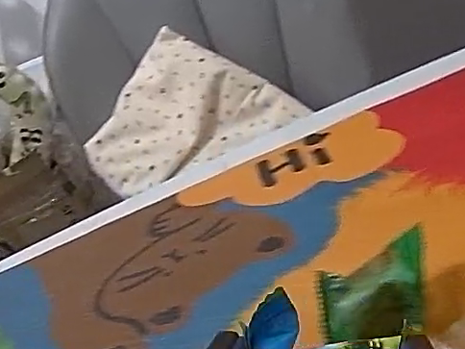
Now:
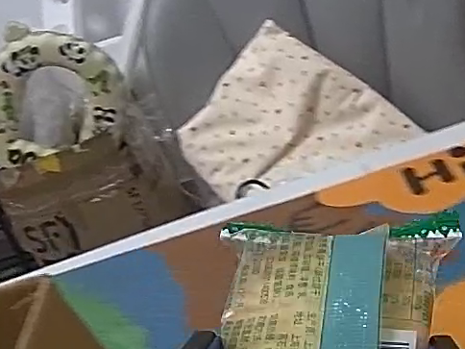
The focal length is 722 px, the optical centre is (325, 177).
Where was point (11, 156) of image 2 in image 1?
out of view
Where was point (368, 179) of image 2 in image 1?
[224, 175]
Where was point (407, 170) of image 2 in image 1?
[262, 163]
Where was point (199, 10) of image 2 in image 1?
[96, 24]
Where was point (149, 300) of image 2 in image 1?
[21, 314]
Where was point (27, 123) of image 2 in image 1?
out of view
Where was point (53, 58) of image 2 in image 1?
out of view
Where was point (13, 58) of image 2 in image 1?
out of view
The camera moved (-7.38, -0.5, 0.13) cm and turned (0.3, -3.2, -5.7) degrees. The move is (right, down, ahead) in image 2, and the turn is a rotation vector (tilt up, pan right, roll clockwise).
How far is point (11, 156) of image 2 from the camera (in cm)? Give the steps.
In image 1: out of view, so can't triangulate
Depth by eye: about 169.4 cm
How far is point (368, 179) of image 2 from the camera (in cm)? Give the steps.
In image 1: (224, 175)
Lens distortion: small
Corrected for the turn = (224, 175) rotated by (-0.3, 3.2, 5.7) degrees = (265, 171)
Shift in x = 265 - 368 = -103 px
Pixels from centre = 265 - 325 = -60 px
Depth = (focal length * move right - pixels from centre * move ahead) / shift = (722 * (-7.38) - (-60) * 0.13) / (-103) = (-5328.36 - (-7.8)) / (-103) = -5320.56 / (-103) = 51.7 cm
